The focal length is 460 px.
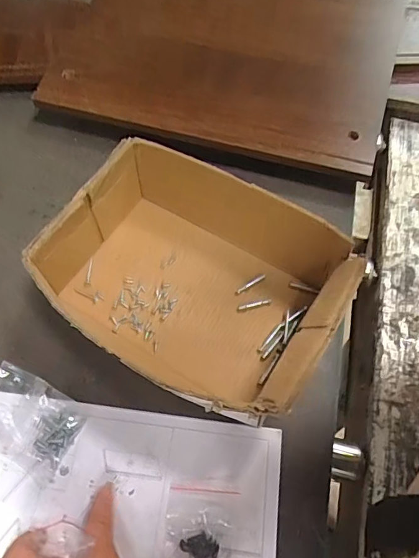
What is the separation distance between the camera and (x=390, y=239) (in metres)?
0.520

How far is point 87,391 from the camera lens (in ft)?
1.407

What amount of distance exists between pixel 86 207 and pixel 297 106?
0.274m

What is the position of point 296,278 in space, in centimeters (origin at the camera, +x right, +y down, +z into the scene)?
(9.1, 0.0, 47.9)

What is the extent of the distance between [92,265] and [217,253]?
0.440 ft

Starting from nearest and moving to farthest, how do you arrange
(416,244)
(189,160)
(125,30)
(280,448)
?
1. (280,448)
2. (189,160)
3. (416,244)
4. (125,30)

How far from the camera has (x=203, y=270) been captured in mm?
484

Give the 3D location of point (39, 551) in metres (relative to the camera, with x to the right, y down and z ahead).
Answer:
(-0.123, 0.197, 0.330)

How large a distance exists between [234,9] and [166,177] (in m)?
0.310

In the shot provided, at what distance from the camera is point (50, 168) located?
56.6 cm

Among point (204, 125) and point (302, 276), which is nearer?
point (302, 276)

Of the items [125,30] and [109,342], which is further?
[125,30]

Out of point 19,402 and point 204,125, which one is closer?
point 19,402

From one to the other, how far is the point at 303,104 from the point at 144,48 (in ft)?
0.716

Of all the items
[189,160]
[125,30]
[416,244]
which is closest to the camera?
[189,160]

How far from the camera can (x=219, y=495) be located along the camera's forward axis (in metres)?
0.380

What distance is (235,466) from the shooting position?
0.392 metres

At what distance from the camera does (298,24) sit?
60.4 cm

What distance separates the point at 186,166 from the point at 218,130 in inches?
4.29

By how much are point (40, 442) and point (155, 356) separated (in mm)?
125

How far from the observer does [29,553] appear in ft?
1.076

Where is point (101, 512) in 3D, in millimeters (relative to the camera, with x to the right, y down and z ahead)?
(-85, 183, 359)

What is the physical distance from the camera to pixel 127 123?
1.807 feet
